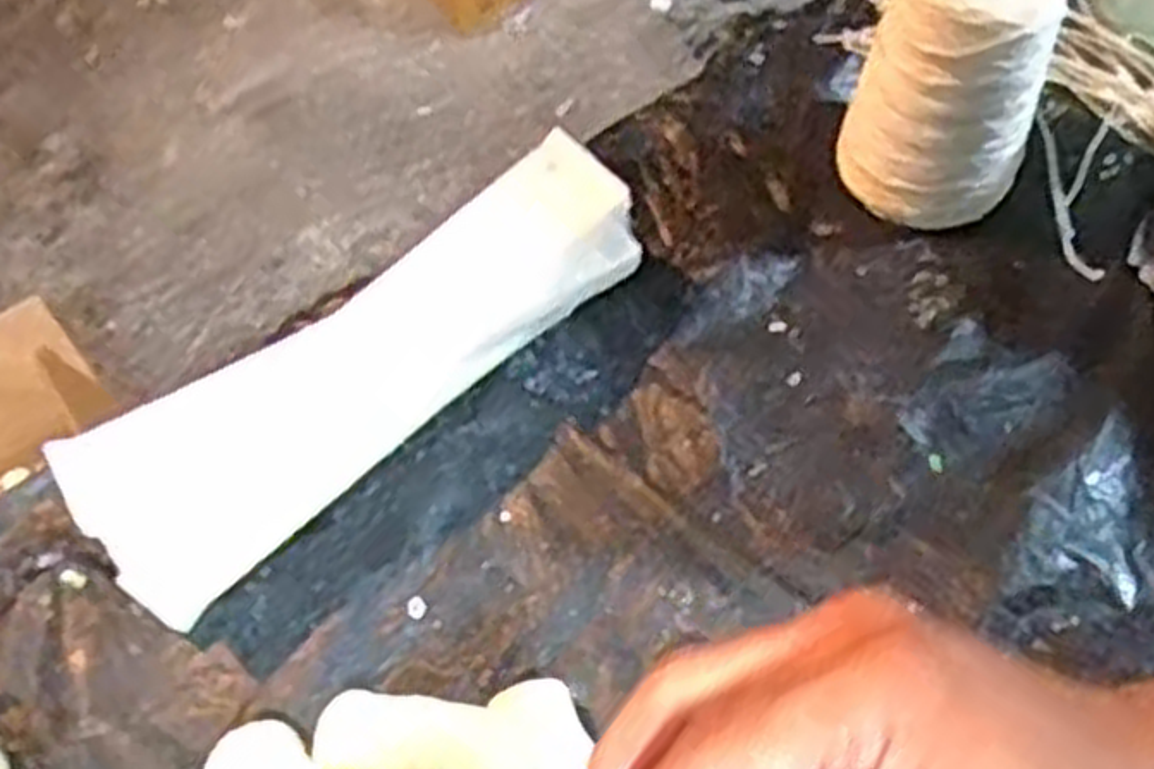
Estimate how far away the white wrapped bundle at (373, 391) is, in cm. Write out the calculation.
Edges: (105, 554), (596, 157)
Actual size: about 37.7 cm
Size in pixels = sqrt((596 - 105)^2 + (554 - 157)^2) = 631 px
Focal length: about 1230 px
Distance from the camera = focal length * actual size / size in pixels = 1230 * 37.7 / 631 = 73.5 cm
